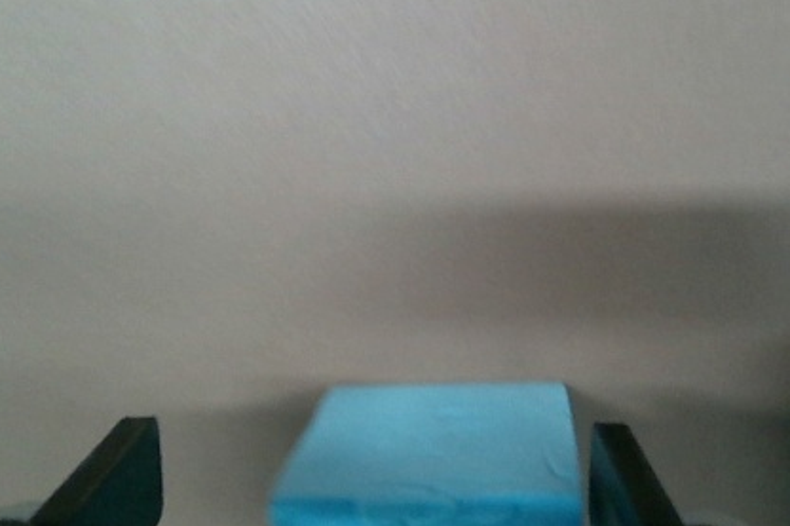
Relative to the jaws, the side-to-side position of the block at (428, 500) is 0.010 m right.
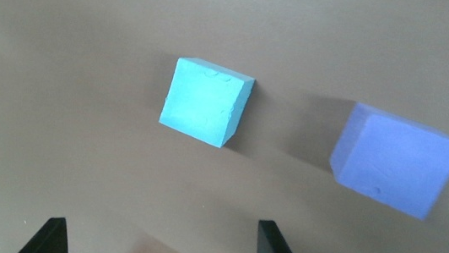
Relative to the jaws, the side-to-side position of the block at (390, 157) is 0.157 m right.
